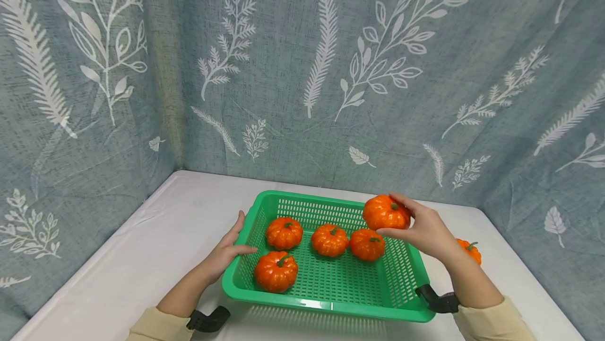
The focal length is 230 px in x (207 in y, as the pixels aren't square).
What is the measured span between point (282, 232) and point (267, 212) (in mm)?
66

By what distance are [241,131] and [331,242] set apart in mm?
392

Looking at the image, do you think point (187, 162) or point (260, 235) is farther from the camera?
point (187, 162)

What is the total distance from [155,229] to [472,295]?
1.988ft

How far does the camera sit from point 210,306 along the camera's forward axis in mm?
412

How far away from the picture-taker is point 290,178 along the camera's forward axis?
0.731 metres

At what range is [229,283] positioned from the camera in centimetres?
35.7

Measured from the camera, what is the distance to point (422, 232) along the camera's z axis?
351 millimetres

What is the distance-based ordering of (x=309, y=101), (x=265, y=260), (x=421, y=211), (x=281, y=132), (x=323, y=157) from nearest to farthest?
(x=421, y=211) < (x=265, y=260) < (x=309, y=101) < (x=281, y=132) < (x=323, y=157)

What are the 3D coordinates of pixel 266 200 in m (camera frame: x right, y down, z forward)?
(-0.104, 0.077, 0.526)

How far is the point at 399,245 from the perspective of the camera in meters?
0.514

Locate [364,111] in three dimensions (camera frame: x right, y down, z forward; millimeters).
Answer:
(130, -165, 591)

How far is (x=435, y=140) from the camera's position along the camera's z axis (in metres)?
0.633

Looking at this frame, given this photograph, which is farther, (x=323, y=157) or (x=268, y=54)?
(x=323, y=157)

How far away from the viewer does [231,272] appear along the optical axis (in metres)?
0.372

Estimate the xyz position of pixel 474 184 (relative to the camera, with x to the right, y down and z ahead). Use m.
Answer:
(0.493, 0.051, 0.714)

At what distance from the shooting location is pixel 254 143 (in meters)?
0.650

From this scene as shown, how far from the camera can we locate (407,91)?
1.815 feet

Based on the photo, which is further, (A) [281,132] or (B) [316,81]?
(A) [281,132]

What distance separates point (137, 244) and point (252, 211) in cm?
24.9

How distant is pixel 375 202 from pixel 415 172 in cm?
34.5

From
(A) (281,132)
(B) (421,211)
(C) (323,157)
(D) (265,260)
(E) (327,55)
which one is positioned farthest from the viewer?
(C) (323,157)

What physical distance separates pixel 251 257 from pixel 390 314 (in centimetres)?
26.6
